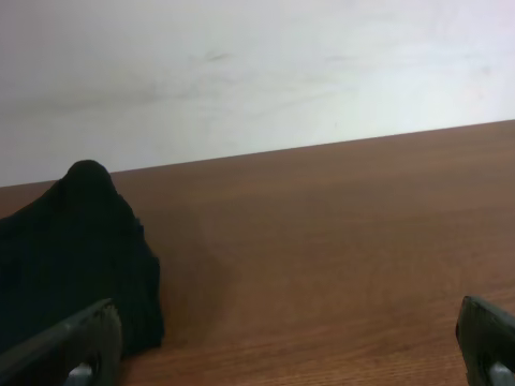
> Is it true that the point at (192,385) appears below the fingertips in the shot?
Yes.
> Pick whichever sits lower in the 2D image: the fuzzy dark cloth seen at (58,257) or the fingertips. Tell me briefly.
The fingertips are lower in the 2D image.
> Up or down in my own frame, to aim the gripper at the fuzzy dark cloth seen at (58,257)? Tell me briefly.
Go down.
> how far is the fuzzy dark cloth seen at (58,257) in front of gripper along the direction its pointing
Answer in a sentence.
Measured along the approach axis, the fingertips are short of the fuzzy dark cloth seen at (58,257) by 16.8 cm.
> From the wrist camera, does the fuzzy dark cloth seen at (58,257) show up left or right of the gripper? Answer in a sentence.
In the photo, the fuzzy dark cloth seen at (58,257) is found to the left of the gripper.
